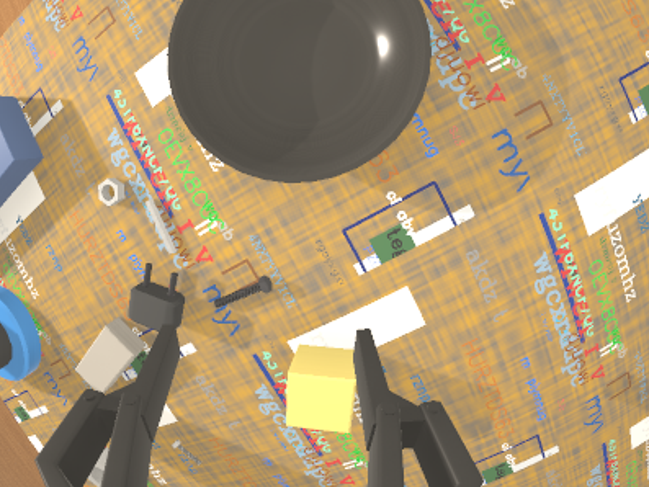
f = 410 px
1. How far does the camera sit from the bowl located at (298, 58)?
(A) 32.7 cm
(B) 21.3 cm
B
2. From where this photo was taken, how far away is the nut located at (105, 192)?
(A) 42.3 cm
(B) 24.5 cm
B
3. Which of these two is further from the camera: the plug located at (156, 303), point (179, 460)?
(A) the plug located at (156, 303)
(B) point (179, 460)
B
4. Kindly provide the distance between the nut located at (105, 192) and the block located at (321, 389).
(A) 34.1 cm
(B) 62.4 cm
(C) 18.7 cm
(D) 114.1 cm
C
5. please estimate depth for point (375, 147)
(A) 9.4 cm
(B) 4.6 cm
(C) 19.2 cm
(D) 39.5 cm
C
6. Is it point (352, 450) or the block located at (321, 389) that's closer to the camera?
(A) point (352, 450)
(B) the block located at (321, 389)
B
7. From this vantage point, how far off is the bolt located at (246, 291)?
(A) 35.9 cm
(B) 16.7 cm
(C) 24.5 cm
C
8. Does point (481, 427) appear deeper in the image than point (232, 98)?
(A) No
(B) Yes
B
